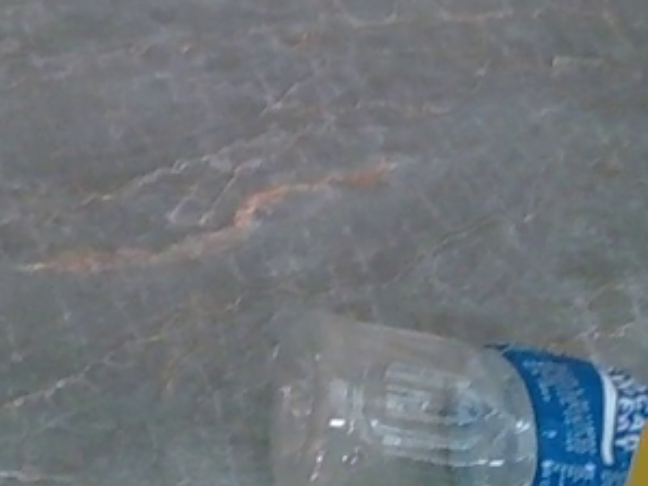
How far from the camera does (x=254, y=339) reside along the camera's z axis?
1.118 feet

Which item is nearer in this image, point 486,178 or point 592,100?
point 486,178

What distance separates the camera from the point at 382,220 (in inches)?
15.37

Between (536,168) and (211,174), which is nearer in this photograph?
(211,174)

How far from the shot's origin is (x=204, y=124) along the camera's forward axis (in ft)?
1.268

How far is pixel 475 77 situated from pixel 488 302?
13.5cm

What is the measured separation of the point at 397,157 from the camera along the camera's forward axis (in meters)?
0.413

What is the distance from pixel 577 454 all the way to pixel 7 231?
0.716 feet

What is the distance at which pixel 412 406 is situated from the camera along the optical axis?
28.4 centimetres

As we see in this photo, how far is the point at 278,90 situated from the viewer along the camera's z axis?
0.412 meters

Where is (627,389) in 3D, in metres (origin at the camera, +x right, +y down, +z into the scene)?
(0.099, 0.047, 0.307)

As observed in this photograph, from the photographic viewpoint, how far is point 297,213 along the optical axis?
1.240ft

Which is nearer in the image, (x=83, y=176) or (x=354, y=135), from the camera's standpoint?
(x=83, y=176)

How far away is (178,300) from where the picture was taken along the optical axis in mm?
339

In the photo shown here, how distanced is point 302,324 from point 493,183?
0.163 meters

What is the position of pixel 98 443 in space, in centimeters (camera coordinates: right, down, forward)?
(-7.9, 7.0, 30.1)

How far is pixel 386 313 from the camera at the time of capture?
0.367 metres

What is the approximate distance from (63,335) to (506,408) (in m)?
0.157

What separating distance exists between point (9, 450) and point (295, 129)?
19.3 cm

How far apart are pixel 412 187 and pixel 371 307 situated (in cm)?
6.9

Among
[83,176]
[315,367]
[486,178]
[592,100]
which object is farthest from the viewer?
[592,100]

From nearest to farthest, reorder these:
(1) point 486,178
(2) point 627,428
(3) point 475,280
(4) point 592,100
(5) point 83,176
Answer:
(2) point 627,428 → (5) point 83,176 → (3) point 475,280 → (1) point 486,178 → (4) point 592,100

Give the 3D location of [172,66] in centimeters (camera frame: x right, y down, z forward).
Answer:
(-7.2, -8.5, 39.8)
